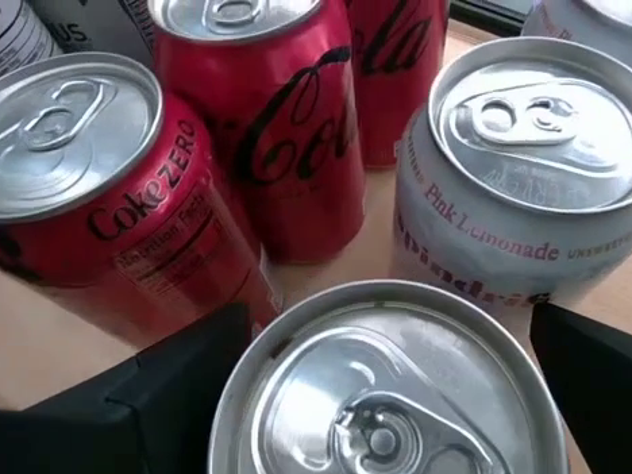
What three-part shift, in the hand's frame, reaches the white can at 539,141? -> 0.029 m right, then 0.043 m up, then 0.003 m forward
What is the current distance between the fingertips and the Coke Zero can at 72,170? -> 0.085 m
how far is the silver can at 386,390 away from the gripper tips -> 0.038 m
